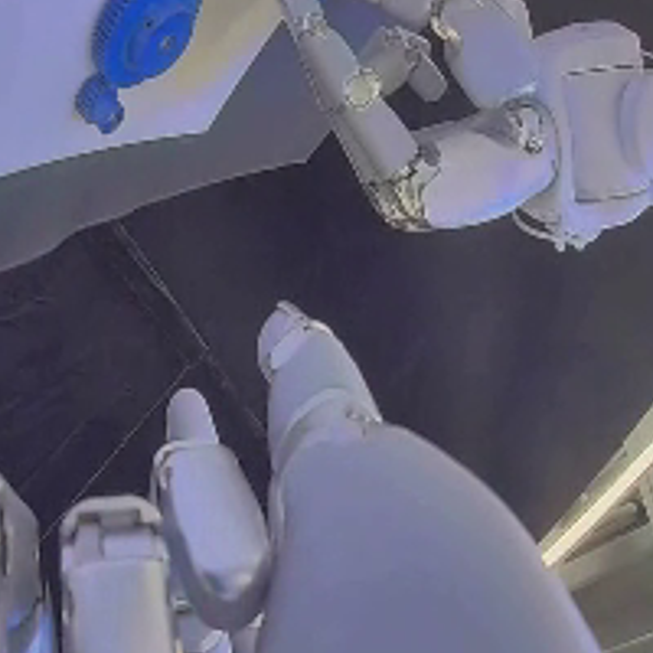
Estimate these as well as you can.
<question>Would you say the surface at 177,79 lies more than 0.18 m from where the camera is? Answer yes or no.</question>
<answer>Yes</answer>
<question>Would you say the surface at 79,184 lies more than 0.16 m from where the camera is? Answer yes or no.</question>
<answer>Yes</answer>
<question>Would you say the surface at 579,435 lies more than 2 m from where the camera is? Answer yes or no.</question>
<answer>No</answer>
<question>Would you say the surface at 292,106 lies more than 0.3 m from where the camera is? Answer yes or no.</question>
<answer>Yes</answer>
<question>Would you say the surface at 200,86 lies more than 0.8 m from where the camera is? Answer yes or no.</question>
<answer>No</answer>
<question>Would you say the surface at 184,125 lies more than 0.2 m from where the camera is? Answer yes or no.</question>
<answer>Yes</answer>
